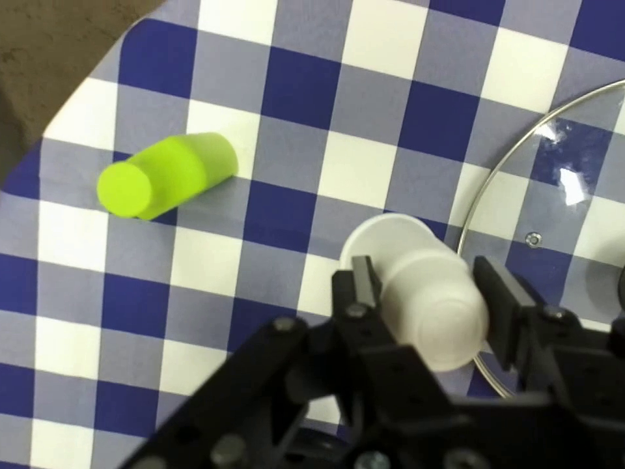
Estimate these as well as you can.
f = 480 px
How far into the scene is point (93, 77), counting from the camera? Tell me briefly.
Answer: Looks like 29.4 cm.
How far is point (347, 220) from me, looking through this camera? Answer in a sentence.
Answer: It's 30.6 cm away.
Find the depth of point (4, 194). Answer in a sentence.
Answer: I'd estimate 31.3 cm.
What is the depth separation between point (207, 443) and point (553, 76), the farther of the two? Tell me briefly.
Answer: 19.5 cm behind.
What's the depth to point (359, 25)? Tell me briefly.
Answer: Roughly 27.9 cm.
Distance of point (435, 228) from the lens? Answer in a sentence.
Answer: The depth is 30.4 cm.
